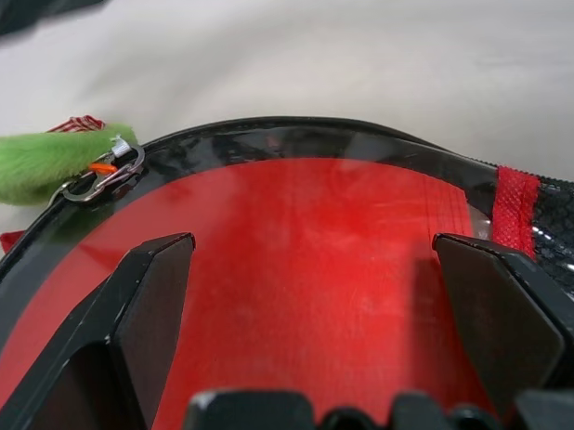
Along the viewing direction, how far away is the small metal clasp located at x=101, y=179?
Approx. 0.148 meters
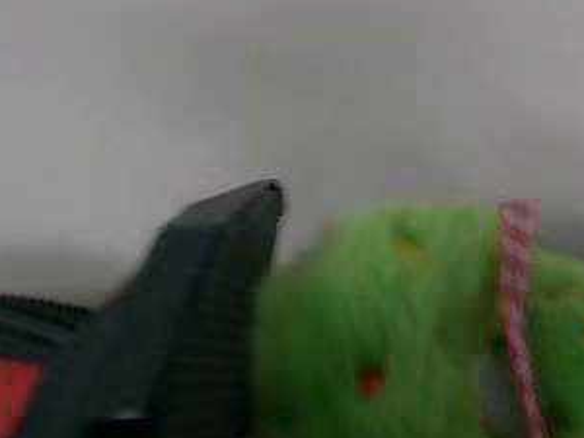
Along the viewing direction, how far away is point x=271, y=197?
Approx. 0.111 meters
